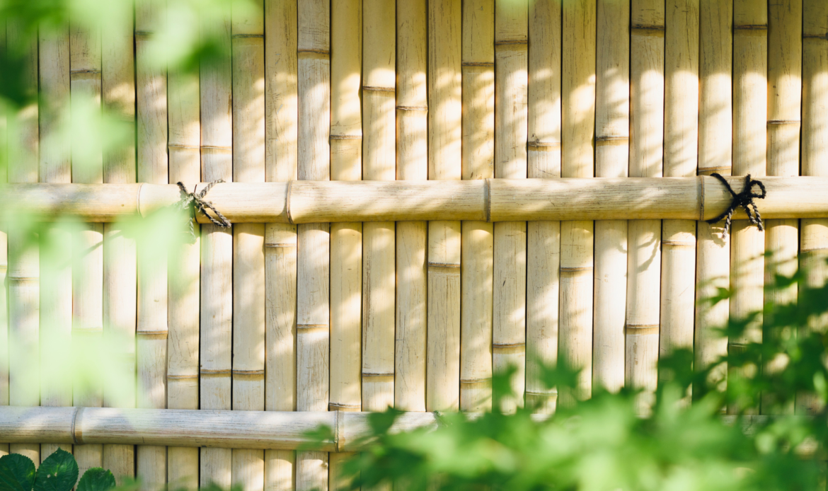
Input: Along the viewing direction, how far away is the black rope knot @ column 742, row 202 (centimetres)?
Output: 96.0 cm
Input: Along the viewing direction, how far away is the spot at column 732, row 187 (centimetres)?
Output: 96.9 cm
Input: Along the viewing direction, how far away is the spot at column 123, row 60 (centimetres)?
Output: 100.5 cm
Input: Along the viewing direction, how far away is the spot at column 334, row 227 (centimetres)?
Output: 101.4 cm
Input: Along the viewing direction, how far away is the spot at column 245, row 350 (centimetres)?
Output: 101.8 cm
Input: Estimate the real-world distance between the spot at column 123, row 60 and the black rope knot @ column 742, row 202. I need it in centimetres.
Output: 113.0 cm
